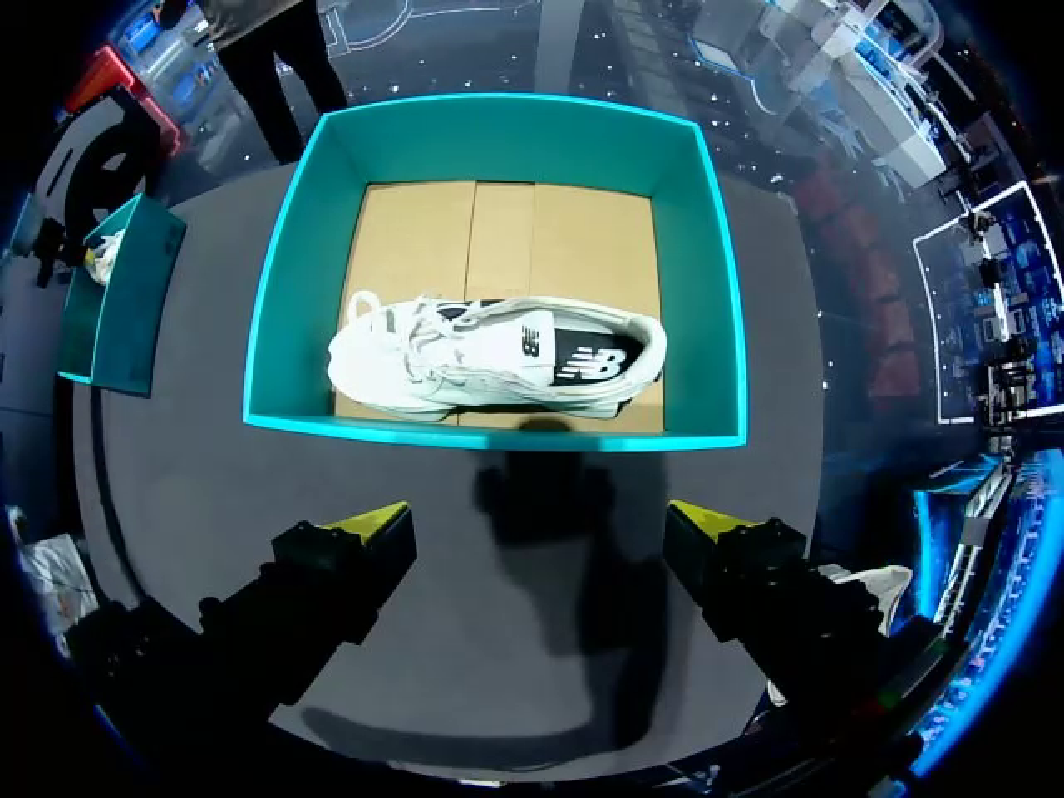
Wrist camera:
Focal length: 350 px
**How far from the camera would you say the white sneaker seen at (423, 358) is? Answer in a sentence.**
From where the picture was taken, the white sneaker seen at (423, 358) is about 25.6 centimeters away.

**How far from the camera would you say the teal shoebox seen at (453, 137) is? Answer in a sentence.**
From where the picture was taken, the teal shoebox seen at (453, 137) is about 28.6 centimeters away.

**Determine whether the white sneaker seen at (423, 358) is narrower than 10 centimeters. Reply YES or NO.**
YES

